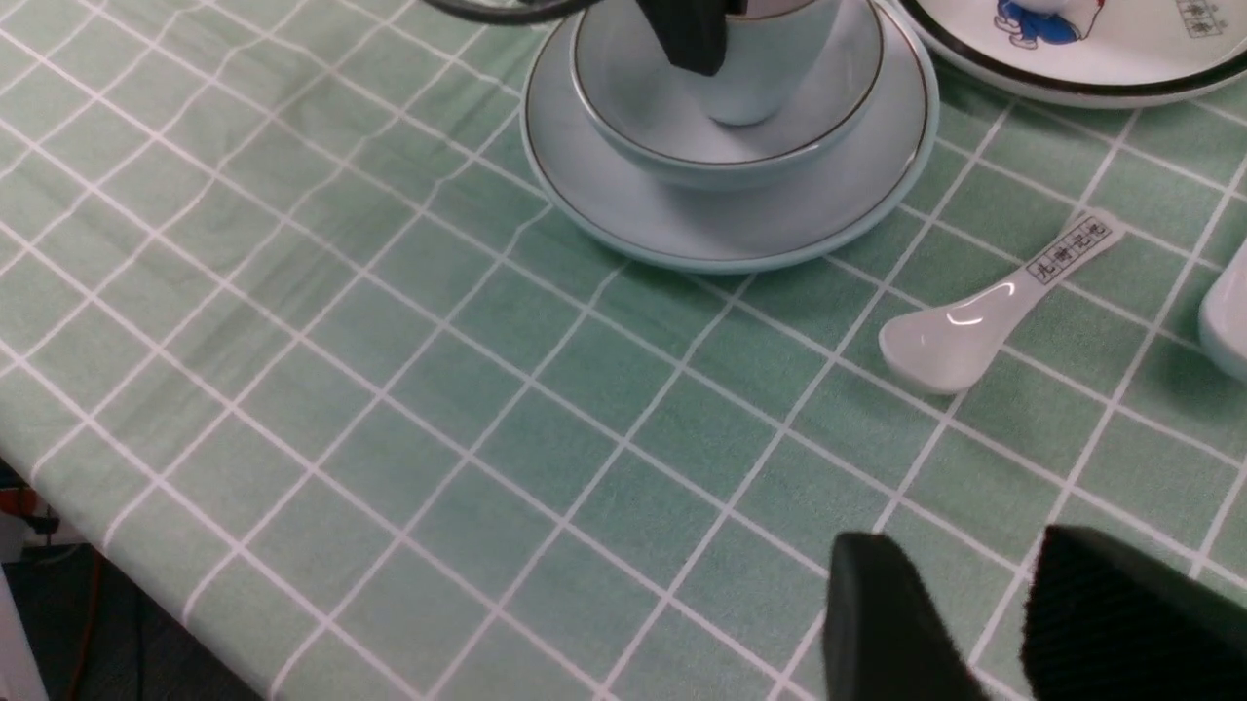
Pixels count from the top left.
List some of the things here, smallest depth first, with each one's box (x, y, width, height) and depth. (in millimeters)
1. white ceramic spoon: [879, 210, 246, 184], 337 mm
2. light blue plate: [523, 4, 416, 270], 372 mm
3. green checkered tablecloth: [0, 0, 1247, 701], 383 mm
4. white plate with black rim: [892, 0, 355, 108], 407 mm

